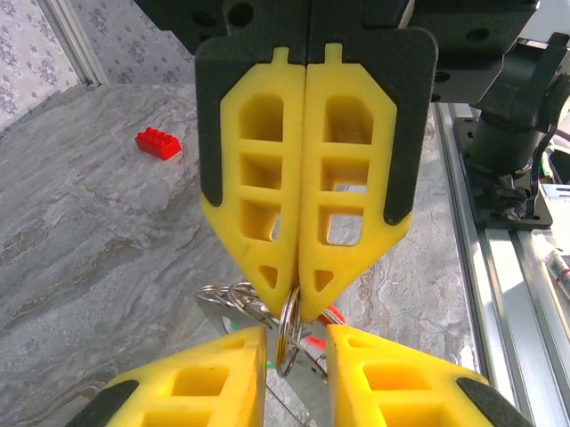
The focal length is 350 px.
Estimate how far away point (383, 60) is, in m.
0.071
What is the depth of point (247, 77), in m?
0.078
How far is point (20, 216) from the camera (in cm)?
43.7
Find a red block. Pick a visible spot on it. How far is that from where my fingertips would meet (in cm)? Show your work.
Where the fingertips would meet: pixel (294, 345), depth ≈ 9.3 cm
Red block: pixel (153, 141), depth ≈ 49.2 cm
Ahead = object depth - fingertip depth = 49.2 - 9.3 = 39.9 cm
Right of the fingertips ≈ -19.3 cm
Down from the fingertips ≈ -13.7 cm
Distance = sqrt(ahead^2 + right^2 + down^2) = sqrt(39.9^2 + (-19.3)^2 + (-13.7)^2) = 46.4 cm
